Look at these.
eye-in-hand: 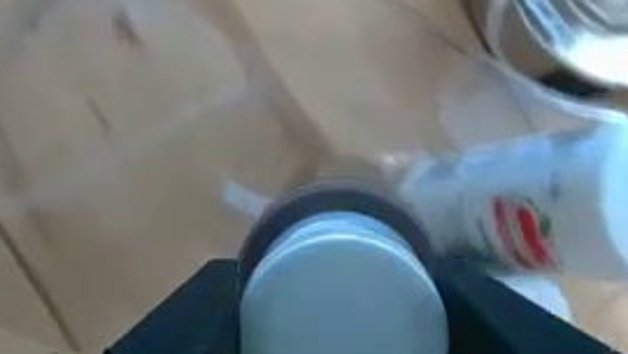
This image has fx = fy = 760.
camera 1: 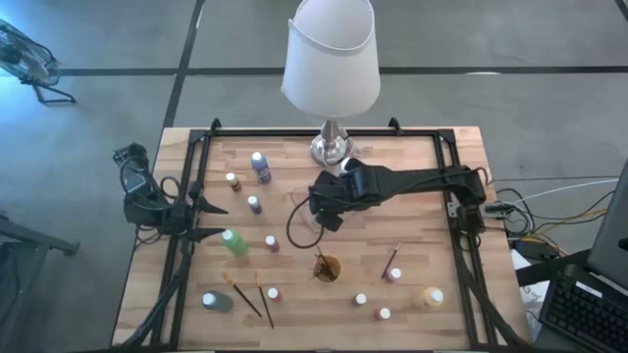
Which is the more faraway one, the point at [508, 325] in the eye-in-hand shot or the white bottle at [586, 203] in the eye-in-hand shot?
My answer is the white bottle at [586, 203] in the eye-in-hand shot.

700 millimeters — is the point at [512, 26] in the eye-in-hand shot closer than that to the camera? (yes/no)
yes

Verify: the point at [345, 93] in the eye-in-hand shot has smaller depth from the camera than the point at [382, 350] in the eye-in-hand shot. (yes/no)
no

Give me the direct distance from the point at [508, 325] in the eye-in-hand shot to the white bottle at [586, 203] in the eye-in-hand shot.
It comes to 144 millimeters.

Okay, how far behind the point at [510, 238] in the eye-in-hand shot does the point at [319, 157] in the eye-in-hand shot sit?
Looks like 79 millimeters.

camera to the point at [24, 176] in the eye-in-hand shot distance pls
The depth is 291 millimeters.

